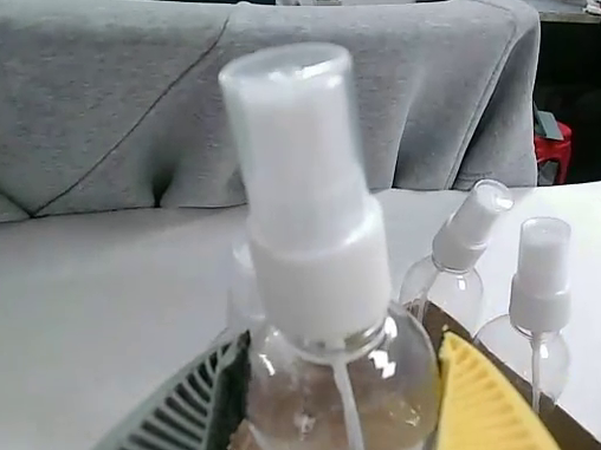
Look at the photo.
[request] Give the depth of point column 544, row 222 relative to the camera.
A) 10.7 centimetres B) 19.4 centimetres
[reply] B) 19.4 centimetres
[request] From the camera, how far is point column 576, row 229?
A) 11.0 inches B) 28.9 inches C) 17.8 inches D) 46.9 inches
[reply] C) 17.8 inches
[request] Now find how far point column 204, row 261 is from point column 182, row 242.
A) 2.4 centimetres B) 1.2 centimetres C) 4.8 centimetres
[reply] A) 2.4 centimetres
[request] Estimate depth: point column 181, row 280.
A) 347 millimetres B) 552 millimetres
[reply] A) 347 millimetres
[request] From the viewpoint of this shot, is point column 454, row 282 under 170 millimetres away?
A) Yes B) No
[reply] B) No
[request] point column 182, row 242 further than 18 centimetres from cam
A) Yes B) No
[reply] A) Yes
